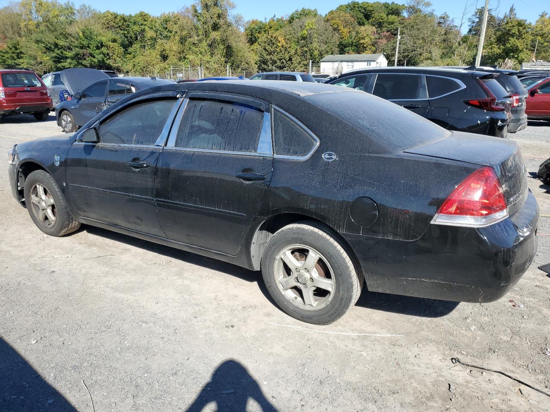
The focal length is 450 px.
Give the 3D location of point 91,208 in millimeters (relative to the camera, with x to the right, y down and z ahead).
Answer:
(-1823, 28, 4508)

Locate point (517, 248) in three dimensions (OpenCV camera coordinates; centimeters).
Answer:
(147, 26, 276)

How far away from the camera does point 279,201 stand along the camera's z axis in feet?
10.5

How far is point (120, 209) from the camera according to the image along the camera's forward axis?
422 cm

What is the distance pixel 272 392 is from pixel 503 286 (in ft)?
5.00

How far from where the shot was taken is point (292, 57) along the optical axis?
227ft

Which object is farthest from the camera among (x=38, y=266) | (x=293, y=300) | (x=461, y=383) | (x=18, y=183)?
(x=18, y=183)

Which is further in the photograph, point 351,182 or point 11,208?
point 11,208

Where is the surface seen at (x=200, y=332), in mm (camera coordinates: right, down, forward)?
(-532, 911, 3254)

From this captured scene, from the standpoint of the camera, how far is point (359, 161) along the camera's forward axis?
2.97 meters

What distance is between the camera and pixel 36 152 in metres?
4.91

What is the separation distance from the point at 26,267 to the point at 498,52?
168ft

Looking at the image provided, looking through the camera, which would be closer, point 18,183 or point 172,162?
point 172,162

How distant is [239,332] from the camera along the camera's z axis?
3.26m

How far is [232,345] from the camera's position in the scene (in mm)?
3100

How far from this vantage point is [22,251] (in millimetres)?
4730

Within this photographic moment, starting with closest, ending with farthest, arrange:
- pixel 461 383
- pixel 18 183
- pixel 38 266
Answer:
pixel 461 383, pixel 38 266, pixel 18 183

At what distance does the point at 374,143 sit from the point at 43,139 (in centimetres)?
389

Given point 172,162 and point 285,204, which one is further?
point 172,162

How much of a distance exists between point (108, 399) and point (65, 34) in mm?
68096

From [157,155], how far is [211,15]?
187 feet

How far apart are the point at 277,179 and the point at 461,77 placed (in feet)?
19.7

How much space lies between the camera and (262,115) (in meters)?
3.43
